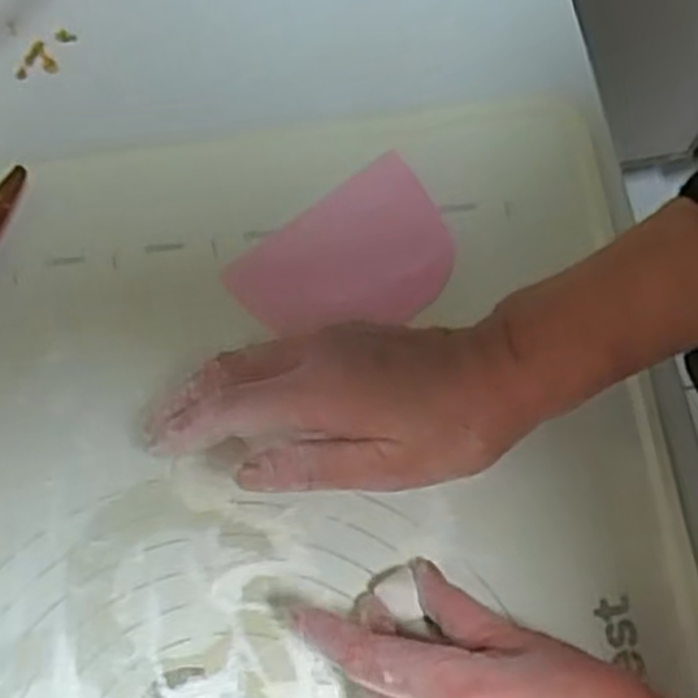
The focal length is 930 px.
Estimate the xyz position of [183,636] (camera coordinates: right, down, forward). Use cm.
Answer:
(-7.5, 13.0, 41.1)

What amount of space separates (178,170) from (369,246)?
0.342 ft

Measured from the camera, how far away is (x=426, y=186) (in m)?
0.485

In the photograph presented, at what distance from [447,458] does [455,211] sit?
0.171 metres

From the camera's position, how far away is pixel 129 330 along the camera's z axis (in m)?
0.459

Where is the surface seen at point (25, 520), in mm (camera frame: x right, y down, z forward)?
(-151, 80, 424)

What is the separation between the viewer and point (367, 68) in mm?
523

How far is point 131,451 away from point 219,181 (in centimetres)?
14.5

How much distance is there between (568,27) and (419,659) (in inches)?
13.50

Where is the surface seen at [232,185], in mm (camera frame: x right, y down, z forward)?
(-60, -83, 479)

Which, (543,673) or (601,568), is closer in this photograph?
(543,673)

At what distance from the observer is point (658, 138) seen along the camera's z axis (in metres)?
1.224

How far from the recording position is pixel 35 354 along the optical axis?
443 millimetres

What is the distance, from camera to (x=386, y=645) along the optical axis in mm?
346

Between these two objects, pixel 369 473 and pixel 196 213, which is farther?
pixel 196 213

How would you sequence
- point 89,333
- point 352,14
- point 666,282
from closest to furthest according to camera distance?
point 666,282, point 89,333, point 352,14

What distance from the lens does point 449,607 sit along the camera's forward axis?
39.0 cm

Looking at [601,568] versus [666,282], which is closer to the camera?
[666,282]

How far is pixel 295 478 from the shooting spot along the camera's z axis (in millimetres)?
349

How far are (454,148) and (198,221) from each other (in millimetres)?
137

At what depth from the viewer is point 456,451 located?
0.354 metres

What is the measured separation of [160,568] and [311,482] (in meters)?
0.113

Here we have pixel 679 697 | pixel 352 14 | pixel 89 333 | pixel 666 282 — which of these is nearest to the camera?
pixel 666 282
